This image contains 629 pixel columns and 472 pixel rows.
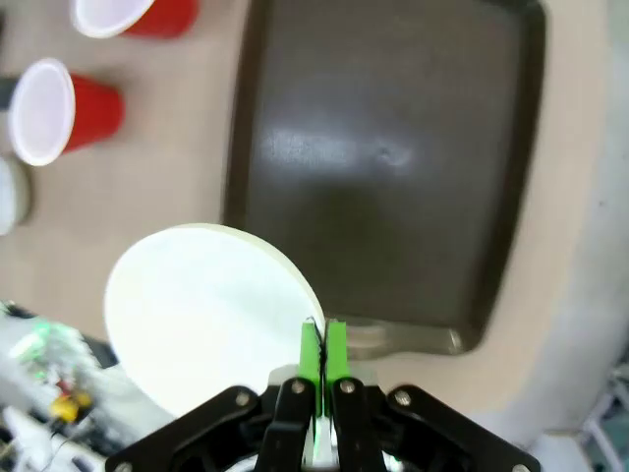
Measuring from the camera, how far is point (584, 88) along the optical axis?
28.1 centimetres

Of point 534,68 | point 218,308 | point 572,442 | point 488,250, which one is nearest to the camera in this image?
point 218,308

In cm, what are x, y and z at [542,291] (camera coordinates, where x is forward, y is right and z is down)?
(35.5, 25.8, 5.5)

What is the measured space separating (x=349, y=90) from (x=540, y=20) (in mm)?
214

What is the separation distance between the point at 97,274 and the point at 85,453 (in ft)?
2.303

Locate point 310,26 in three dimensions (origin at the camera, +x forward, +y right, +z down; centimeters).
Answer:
(29.7, -0.9, -20.9)

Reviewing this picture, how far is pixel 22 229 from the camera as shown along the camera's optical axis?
403 mm

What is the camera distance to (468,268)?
0.352 m

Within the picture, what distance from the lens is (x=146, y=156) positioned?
353 millimetres

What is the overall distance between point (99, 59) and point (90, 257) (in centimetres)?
24.9

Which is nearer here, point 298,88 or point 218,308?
point 218,308

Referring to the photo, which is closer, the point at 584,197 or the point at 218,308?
the point at 218,308

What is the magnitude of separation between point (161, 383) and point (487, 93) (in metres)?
0.360

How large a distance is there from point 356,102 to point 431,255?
0.168 metres

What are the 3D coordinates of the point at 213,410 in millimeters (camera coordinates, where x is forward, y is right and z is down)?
(92, -30, 48)

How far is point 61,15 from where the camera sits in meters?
0.304

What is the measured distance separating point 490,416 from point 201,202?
1732 millimetres

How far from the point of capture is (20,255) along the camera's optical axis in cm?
41.7

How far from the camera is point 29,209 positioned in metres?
0.392

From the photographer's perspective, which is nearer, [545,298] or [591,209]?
[545,298]

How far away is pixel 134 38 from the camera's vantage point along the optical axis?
315mm

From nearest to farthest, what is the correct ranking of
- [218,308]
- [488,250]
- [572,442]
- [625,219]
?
[218,308] → [488,250] → [625,219] → [572,442]

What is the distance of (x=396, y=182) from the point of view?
334 mm
